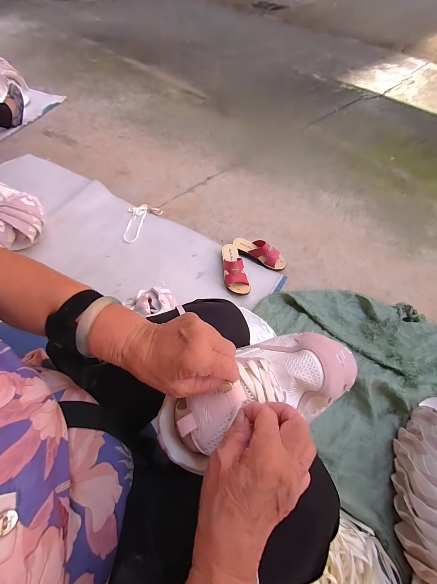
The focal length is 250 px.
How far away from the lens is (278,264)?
3.200 feet

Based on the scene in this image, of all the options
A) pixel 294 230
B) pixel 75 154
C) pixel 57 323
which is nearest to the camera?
pixel 57 323

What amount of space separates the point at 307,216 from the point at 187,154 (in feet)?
2.558

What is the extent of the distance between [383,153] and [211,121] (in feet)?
3.590

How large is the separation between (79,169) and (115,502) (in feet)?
5.214

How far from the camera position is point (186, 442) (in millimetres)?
294

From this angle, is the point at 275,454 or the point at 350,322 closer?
the point at 275,454

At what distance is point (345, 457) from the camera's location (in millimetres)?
664

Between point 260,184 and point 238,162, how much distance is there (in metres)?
0.229

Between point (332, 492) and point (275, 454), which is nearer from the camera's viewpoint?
point (275, 454)

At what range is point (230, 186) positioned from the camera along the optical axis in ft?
4.126

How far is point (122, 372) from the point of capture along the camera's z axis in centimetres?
36.1

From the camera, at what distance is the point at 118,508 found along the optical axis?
0.251m

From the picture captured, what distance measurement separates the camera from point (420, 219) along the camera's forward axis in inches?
47.86

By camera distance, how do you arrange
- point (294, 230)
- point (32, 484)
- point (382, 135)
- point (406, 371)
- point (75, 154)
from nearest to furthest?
point (32, 484) < point (406, 371) < point (294, 230) < point (75, 154) < point (382, 135)

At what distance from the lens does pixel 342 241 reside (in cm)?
110.0

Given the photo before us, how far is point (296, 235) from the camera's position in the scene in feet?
3.598

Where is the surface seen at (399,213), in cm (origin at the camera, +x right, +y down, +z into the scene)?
(89.4, -39.0, 124.0)

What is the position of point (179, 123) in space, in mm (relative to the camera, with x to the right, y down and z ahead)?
(-273, -1177, 1693)

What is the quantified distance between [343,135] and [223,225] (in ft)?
3.480

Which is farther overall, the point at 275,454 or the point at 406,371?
the point at 406,371

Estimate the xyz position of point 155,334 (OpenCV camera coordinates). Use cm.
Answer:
(-6.4, 4.2, 24.8)

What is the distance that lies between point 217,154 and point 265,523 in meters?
1.526
